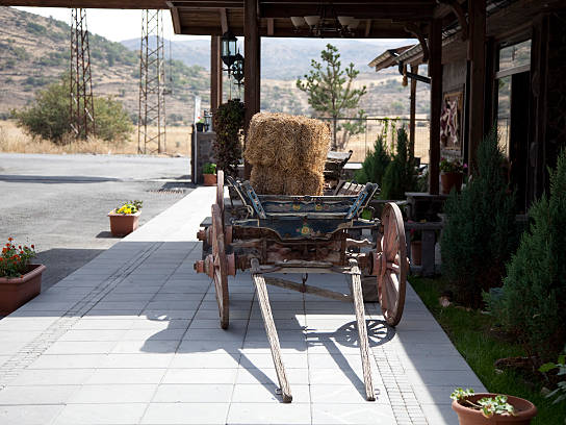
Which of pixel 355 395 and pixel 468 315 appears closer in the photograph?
pixel 355 395

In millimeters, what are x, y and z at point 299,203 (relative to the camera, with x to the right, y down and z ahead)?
(142, -78, 6429)

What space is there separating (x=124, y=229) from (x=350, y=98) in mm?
29602

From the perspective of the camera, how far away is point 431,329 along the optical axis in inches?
247

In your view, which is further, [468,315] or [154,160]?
[154,160]

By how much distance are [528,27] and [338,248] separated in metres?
5.01

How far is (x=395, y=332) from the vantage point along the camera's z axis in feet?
20.3

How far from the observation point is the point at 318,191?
25.0 ft

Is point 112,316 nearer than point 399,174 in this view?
Yes

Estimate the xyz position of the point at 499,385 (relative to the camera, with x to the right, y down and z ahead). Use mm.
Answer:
(1451, 1159, 4879)

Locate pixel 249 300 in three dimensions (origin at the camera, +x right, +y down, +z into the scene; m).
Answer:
(-0.34, 0.88, 7.34)

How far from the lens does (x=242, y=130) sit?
10.1 m

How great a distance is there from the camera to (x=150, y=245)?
10.6 metres

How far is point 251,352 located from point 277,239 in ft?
4.53

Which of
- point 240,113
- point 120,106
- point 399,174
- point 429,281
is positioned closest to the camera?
point 429,281

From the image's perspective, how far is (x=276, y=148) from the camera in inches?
288

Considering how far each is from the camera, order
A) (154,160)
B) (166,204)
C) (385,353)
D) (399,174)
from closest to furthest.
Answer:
(385,353) < (399,174) < (166,204) < (154,160)

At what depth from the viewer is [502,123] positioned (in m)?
11.7

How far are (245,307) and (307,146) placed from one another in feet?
5.64

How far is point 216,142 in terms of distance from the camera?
33.1 feet

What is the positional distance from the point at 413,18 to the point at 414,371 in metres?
6.32

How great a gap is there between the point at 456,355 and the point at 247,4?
17.3ft

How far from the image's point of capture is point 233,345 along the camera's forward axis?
574 cm
